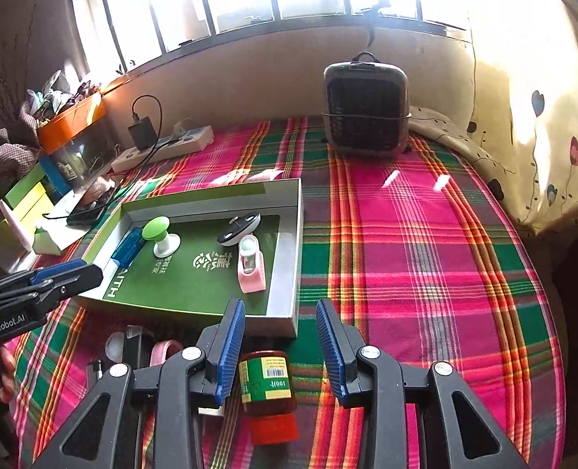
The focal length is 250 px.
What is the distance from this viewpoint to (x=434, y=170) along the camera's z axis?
11.63 inches

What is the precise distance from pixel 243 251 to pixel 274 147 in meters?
0.249

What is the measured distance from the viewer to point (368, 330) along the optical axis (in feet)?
0.532

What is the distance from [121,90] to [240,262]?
647 mm

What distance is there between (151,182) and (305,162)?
26.7 cm

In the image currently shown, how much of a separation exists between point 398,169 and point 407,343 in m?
0.233

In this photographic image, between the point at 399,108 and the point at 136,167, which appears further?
the point at 136,167

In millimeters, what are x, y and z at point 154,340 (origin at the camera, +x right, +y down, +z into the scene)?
(-113, 89, 174)

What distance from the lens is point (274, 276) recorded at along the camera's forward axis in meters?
0.207

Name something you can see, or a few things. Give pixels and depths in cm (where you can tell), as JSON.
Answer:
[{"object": "small grey heater", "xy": [365, 106], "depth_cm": 27.7}, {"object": "red-capped jar", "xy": [267, 388], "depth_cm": 11.6}, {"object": "desk", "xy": [421, 255], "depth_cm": 20.1}, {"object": "green box", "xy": [296, 231]}]

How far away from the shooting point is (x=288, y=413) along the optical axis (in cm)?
11.1

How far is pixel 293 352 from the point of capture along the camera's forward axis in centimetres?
15.9

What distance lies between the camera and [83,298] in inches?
6.85

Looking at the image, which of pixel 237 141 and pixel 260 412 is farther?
pixel 237 141

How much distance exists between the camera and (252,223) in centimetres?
22.0

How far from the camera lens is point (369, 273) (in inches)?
7.77

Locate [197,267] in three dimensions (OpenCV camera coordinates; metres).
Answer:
(-0.087, 0.031, 0.226)

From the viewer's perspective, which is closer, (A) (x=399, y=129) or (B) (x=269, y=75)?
(A) (x=399, y=129)
